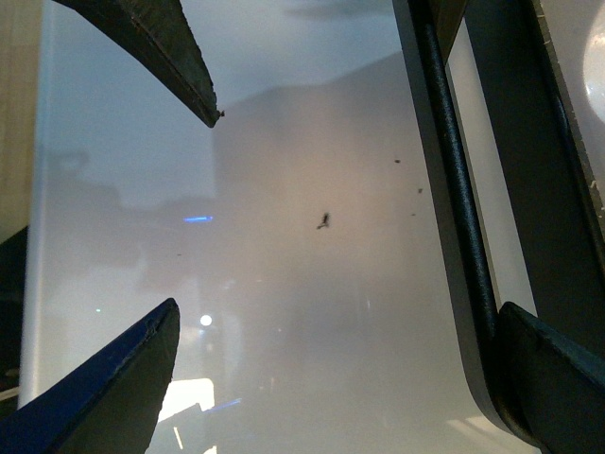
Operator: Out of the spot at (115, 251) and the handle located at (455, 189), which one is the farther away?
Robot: spot at (115, 251)
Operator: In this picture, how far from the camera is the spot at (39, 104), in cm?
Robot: 27.8
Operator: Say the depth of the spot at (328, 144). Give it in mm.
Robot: 285
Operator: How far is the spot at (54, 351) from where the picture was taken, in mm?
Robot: 243
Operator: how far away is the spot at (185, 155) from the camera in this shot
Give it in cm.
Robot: 27.7
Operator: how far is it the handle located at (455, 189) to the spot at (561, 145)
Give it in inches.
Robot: 1.3
